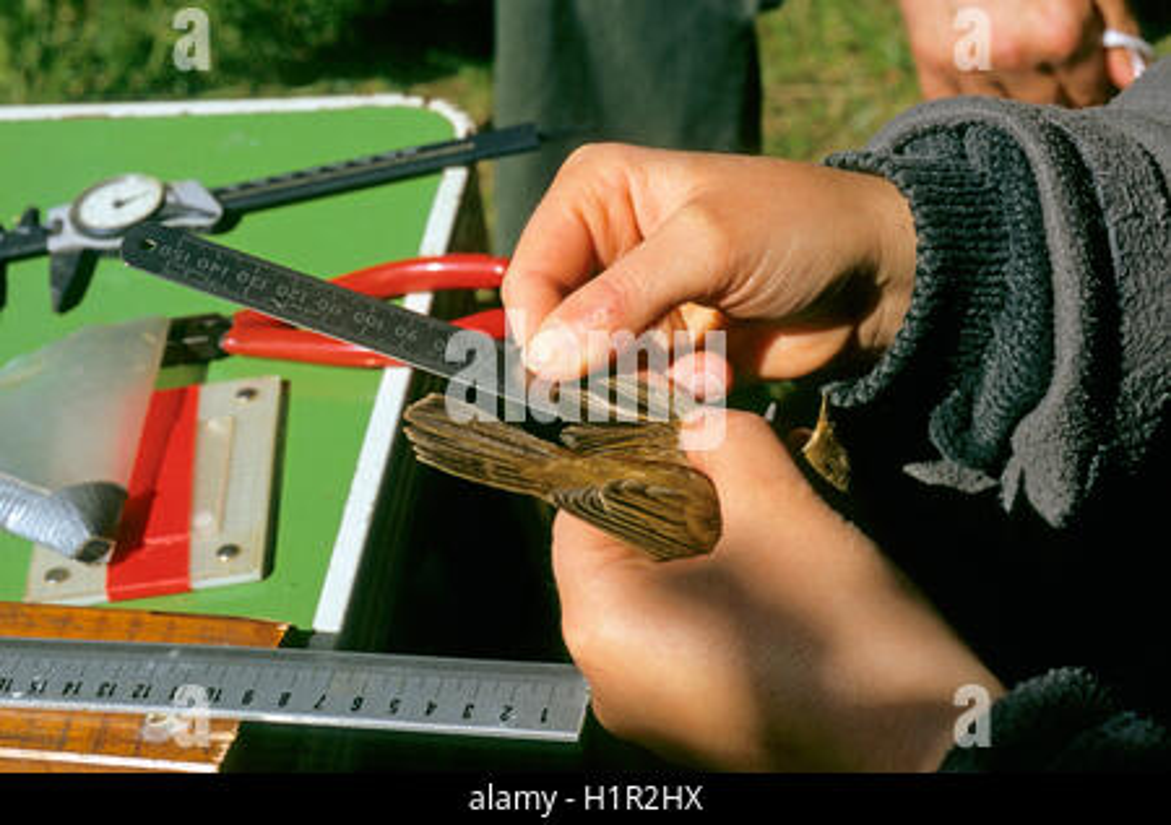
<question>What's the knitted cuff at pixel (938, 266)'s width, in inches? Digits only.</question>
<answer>2.5</answer>
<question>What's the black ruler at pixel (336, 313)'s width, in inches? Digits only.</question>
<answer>0.5</answer>
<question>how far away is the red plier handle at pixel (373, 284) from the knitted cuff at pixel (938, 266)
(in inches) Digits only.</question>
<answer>6.9</answer>
